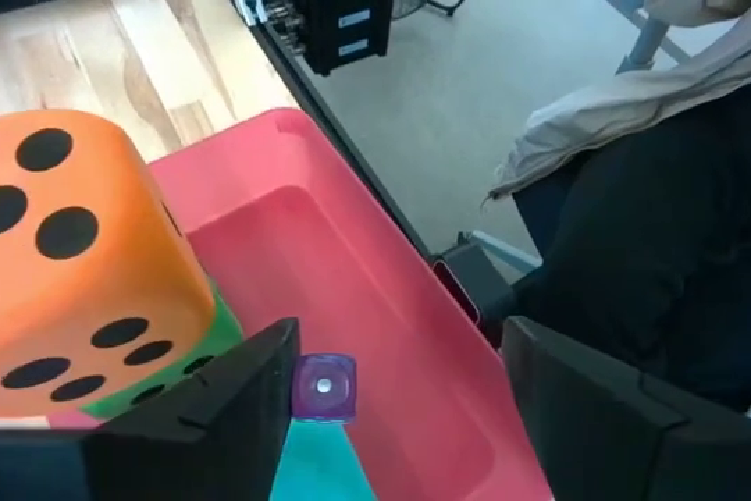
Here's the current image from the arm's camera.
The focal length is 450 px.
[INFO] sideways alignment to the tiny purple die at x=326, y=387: 1.8 centimeters left.
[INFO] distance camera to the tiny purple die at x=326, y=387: 9.0 centimeters.
